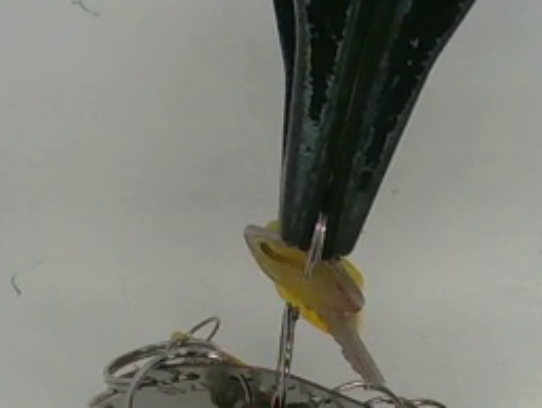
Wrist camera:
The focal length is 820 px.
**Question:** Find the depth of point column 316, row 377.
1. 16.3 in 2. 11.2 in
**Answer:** 2

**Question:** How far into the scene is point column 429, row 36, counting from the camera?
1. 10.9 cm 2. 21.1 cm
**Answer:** 1

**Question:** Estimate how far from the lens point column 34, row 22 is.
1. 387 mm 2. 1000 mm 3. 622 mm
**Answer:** 1

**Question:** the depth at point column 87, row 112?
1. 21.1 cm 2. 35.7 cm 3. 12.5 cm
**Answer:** 2

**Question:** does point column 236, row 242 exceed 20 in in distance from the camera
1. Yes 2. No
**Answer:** 2

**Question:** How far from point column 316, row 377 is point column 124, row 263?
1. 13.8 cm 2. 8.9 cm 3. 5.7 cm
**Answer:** 2

